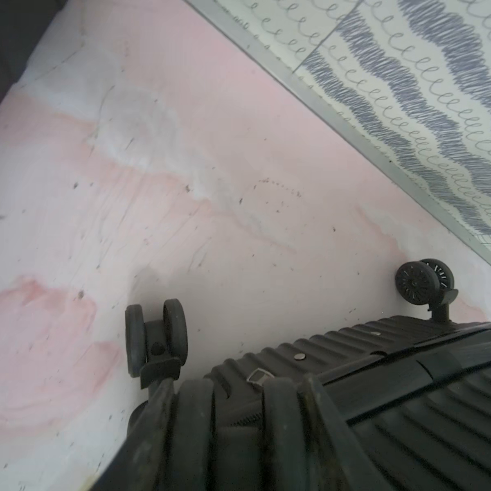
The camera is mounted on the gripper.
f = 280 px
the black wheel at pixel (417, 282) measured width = 48 mm
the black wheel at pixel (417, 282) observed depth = 332 mm
